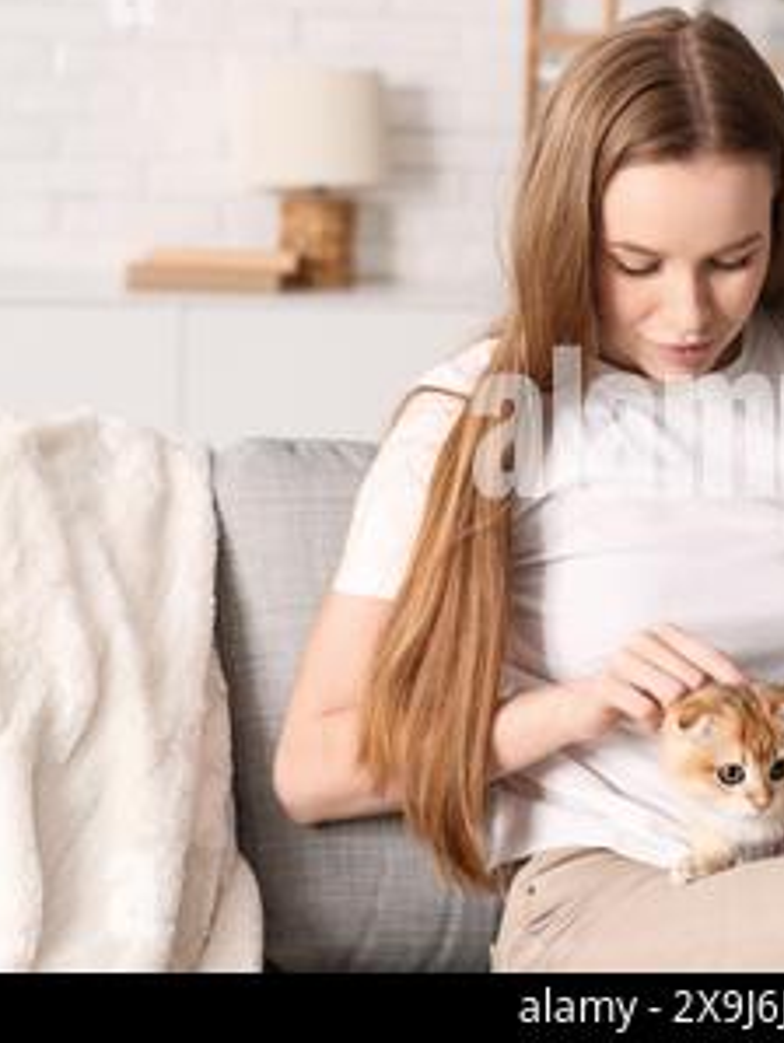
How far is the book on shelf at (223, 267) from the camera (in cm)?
388.5
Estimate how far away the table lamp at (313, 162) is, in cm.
403.9
